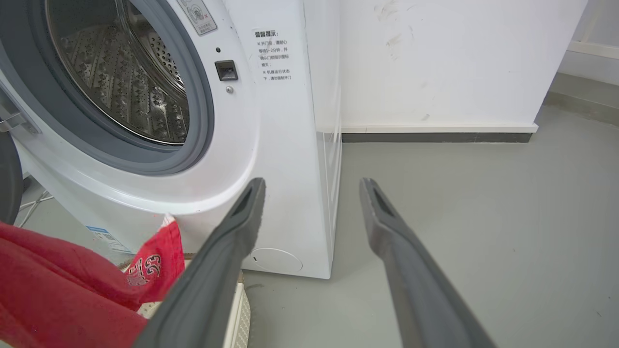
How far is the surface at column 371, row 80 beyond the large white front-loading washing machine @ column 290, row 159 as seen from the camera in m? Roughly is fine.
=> 0.50
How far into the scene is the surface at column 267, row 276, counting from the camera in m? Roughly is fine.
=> 0.58
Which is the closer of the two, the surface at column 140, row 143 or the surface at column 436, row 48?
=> surface at column 140, row 143
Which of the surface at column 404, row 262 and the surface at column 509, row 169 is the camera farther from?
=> surface at column 509, row 169
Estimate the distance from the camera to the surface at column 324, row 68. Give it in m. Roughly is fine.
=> 0.34
